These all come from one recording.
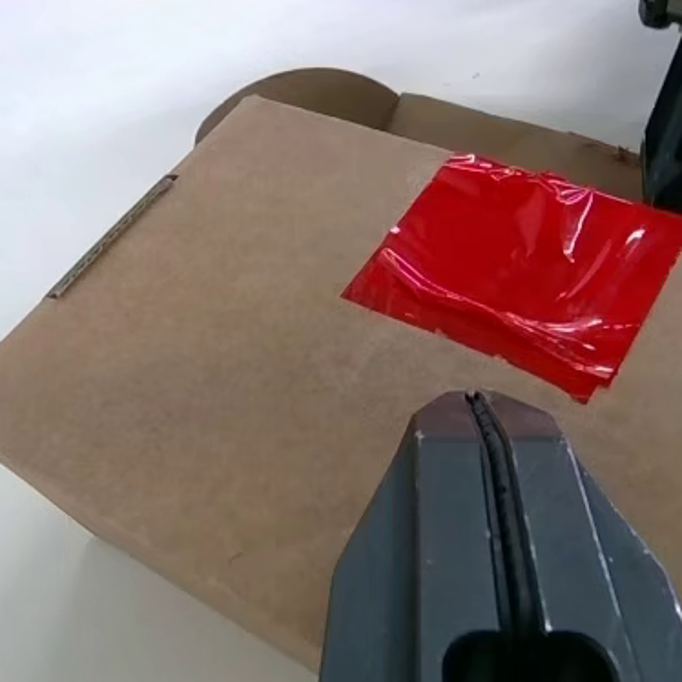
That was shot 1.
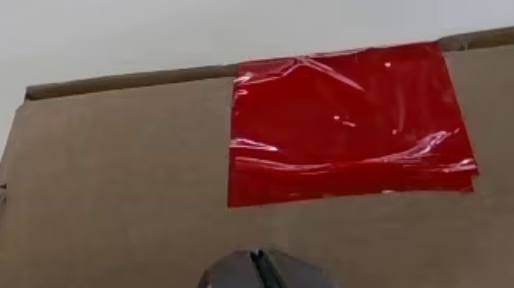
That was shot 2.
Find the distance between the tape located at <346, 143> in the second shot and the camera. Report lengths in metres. ~0.119m
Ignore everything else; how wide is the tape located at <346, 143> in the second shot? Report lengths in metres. ~0.043m
